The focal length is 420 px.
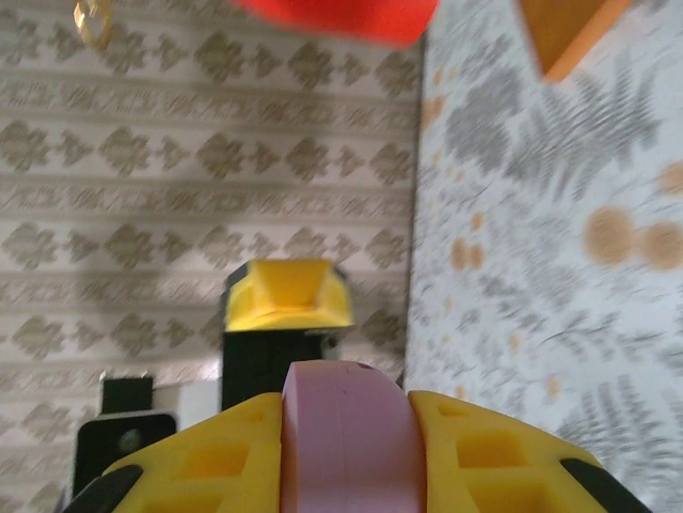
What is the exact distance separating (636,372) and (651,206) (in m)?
0.10

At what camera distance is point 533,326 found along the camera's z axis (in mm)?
360

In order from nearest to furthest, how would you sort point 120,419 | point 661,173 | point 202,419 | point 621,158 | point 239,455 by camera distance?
point 239,455
point 120,419
point 202,419
point 661,173
point 621,158

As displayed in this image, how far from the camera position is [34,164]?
0.59m

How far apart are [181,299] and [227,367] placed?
0.51 m

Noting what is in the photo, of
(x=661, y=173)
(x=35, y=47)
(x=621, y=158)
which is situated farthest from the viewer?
(x=35, y=47)

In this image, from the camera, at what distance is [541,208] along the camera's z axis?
1.145ft

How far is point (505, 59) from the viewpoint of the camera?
0.40m

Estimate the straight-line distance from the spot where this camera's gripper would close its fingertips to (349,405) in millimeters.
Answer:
18

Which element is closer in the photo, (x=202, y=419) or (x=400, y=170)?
(x=202, y=419)

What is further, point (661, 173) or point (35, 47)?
point (35, 47)

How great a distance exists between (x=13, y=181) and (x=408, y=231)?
601 mm

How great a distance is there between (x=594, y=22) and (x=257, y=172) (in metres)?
0.49

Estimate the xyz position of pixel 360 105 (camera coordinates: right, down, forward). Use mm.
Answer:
(25, -241, 666)

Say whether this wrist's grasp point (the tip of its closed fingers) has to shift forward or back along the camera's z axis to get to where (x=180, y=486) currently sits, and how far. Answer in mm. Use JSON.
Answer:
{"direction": "back", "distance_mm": 35}

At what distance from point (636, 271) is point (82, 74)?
0.69 meters

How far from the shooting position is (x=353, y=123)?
669mm

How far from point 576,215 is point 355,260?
431 millimetres

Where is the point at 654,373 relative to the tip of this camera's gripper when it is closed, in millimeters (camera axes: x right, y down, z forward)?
(186, 35, 155)

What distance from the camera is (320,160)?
0.67 m

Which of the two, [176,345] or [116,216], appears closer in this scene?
[116,216]

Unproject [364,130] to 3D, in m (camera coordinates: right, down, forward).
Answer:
(0.032, -0.202, 0.674)

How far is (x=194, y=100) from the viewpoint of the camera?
2.026 feet

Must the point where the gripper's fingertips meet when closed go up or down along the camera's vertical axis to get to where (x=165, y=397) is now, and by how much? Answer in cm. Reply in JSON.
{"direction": "down", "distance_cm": 3.5}

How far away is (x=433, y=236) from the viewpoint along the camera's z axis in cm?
56.6

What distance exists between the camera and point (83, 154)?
601 mm

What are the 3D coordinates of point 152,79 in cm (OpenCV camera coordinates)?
(-28.0, -25.7, 60.1)
